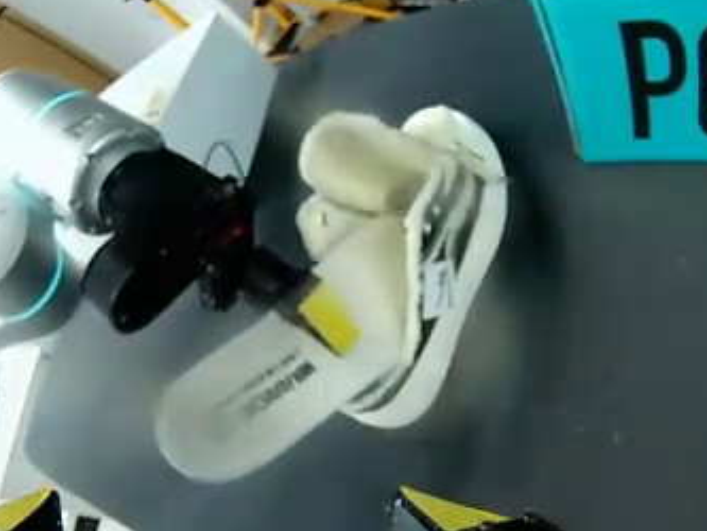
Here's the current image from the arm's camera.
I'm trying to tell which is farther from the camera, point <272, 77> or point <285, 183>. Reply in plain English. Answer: Point <272, 77> is further.
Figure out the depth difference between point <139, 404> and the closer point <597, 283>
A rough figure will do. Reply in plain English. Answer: My estimate is 167 millimetres.
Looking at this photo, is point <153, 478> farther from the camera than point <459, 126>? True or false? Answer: True.
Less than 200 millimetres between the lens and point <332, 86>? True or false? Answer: False.
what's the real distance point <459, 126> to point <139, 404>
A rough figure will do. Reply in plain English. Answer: It's about 436 millimetres.
